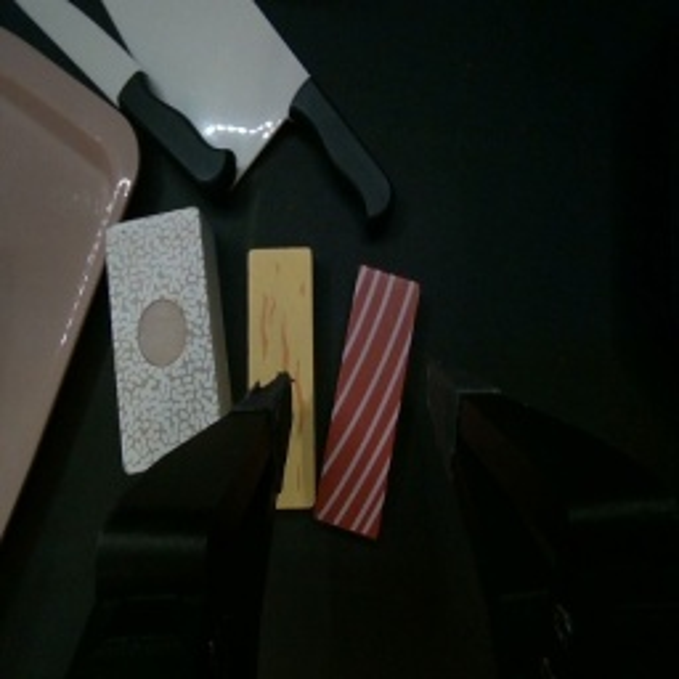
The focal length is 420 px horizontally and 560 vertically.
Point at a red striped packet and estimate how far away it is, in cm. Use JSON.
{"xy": [372, 393], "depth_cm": 17.0}
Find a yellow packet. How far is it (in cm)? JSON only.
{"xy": [282, 308], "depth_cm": 17.1}
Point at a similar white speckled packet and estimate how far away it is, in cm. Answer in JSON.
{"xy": [165, 332], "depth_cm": 16.4}
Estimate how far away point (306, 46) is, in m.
0.195
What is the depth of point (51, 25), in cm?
19.4
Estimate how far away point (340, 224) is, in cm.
18.7
